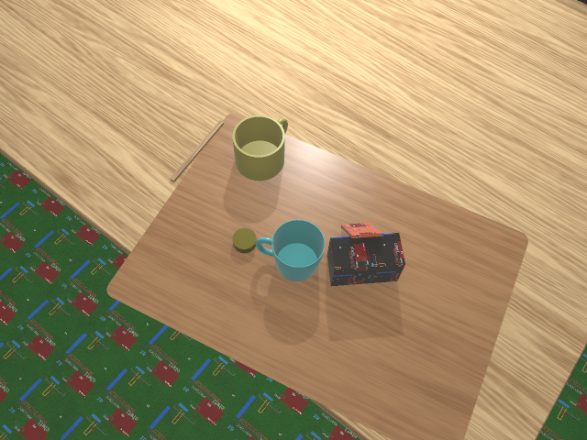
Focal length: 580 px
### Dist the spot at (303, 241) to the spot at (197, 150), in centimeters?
About 26.5 cm

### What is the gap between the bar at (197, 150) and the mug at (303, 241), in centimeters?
About 20.7 cm

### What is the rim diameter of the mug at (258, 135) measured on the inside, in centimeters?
About 8.2 cm

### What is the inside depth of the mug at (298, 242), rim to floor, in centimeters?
About 6.9 cm

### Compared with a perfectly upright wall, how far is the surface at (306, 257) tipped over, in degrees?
About 90°

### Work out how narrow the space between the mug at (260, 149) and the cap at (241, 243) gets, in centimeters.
About 10.5 cm

